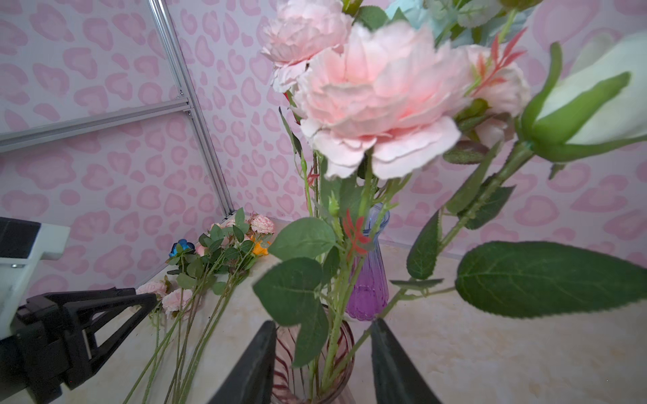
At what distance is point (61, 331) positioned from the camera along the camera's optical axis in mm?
198

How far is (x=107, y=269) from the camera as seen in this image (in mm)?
622

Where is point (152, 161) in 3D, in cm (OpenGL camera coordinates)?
(-51.5, 11.9, -68.9)

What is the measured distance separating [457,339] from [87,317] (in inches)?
20.74

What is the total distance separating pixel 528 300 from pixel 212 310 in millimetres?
586

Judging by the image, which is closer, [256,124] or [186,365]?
[186,365]

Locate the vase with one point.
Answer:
(285, 364)

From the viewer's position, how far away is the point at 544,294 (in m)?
0.092

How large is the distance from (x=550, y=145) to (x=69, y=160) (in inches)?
32.68

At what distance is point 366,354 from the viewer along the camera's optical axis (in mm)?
410

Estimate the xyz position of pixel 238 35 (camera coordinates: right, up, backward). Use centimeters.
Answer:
(-21.9, 41.6, -59.7)

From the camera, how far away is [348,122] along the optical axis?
87 mm

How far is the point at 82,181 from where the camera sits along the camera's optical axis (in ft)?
1.829

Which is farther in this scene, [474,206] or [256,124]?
[256,124]

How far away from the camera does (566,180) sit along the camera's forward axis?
43.5 centimetres

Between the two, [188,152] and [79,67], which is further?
[188,152]

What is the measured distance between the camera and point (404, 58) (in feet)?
0.259

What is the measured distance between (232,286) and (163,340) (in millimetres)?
160
